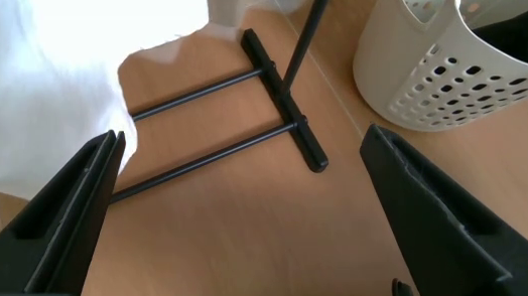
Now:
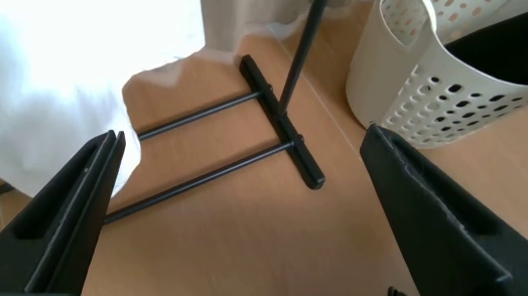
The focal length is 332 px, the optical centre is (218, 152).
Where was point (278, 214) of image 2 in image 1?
[280, 198]
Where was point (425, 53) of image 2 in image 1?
[445, 32]
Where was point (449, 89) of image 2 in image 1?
[467, 71]
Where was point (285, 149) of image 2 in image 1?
[288, 130]
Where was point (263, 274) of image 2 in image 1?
[263, 259]
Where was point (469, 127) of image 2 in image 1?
[482, 110]
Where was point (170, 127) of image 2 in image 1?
[169, 106]
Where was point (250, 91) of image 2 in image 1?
[252, 68]
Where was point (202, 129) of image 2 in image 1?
[201, 108]
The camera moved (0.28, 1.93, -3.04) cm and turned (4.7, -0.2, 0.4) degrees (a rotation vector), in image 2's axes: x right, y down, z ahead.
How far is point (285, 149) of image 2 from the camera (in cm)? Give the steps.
In image 1: (288, 130)
Lens distortion: small
With the camera's turn undone = (288, 130) rotated by (-4.7, 0.2, -0.4) degrees = (289, 157)
Shift in y = 157 - 149 = 8 px, too small to triangulate
Depth ≈ 82.0 cm
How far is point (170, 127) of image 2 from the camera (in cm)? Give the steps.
In image 1: (169, 106)
Lens distortion: small
With the camera's turn undone = (169, 106) rotated by (-4.7, 0.2, -0.4) degrees = (170, 134)
Shift in y = 134 - 127 = 7 px, too small to triangulate
Depth ≈ 82.3 cm
